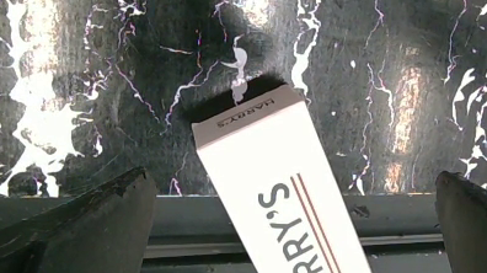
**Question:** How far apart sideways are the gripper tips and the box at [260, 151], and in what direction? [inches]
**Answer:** left 0.8 inches

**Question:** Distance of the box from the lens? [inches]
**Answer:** 9.1 inches

